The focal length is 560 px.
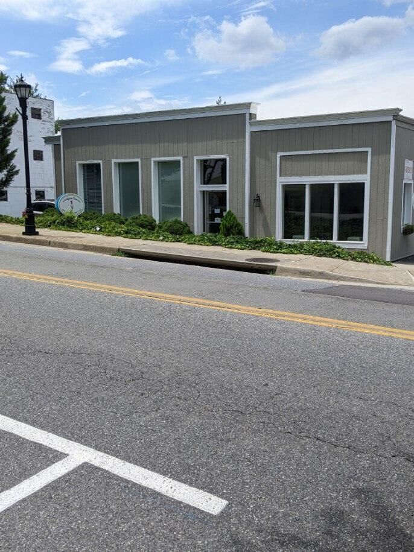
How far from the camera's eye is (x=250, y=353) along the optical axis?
228 inches

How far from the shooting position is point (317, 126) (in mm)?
16797

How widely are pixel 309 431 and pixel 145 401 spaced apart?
1.34m

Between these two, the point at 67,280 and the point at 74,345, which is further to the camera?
the point at 67,280

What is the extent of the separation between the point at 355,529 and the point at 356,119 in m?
14.7

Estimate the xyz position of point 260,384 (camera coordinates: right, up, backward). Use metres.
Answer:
(0.47, -0.95, -4.91)

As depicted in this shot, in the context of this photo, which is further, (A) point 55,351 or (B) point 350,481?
(A) point 55,351

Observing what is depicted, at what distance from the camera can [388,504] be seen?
3.17 m

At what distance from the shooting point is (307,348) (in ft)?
19.6

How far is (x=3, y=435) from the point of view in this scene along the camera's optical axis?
3.92 metres

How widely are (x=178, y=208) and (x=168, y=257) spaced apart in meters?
5.92

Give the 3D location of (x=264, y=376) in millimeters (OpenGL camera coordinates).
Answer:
(526, -914, -5117)

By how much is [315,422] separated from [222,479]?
1070 millimetres

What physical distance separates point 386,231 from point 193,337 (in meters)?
11.5

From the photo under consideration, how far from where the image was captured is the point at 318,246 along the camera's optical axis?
15891 mm

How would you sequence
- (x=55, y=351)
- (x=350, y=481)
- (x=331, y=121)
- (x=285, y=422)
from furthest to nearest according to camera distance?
(x=331, y=121) → (x=55, y=351) → (x=285, y=422) → (x=350, y=481)

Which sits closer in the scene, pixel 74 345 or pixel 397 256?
pixel 74 345

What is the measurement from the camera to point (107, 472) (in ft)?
11.3

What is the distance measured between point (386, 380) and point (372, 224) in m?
12.1

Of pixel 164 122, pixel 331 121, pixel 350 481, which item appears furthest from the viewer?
pixel 164 122

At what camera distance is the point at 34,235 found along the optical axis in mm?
17891

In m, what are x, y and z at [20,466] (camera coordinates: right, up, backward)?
(-1.17, -1.19, -3.52)

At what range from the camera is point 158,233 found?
1872cm
